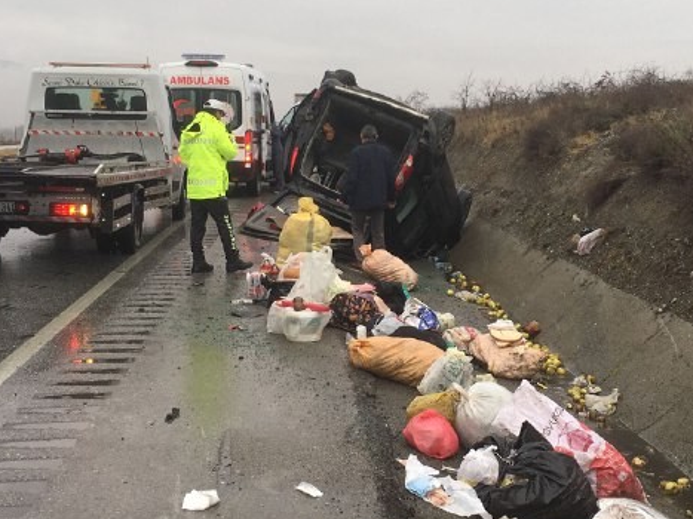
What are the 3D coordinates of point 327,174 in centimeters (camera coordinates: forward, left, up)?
(1223, 28, 126)

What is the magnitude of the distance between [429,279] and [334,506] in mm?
6875

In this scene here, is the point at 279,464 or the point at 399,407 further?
the point at 399,407

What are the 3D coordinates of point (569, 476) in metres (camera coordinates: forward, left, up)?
(3.89, -1.07, -1.05)

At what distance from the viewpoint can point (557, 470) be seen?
392 cm

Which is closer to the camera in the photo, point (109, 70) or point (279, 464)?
point (279, 464)

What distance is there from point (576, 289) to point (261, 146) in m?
12.0

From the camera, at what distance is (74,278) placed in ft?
28.5

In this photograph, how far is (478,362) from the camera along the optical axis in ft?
21.7

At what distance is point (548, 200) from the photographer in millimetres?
11381

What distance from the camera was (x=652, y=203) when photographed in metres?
8.41

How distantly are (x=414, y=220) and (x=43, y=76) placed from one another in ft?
18.7

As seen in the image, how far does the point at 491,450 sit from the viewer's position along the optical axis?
4.31 metres

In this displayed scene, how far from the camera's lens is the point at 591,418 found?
18.5 feet

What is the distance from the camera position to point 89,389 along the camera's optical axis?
201 inches

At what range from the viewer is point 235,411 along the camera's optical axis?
4.77 metres

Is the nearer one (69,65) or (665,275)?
(665,275)

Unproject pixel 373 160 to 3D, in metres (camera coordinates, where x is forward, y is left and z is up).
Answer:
(9.79, -0.32, 1.17)

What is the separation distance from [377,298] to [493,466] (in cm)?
336

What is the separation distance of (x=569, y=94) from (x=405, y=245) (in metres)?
8.55

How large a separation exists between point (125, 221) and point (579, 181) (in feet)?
19.0

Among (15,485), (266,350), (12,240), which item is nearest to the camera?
(15,485)

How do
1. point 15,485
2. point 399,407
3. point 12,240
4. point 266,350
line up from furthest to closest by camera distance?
point 12,240 > point 266,350 > point 399,407 > point 15,485
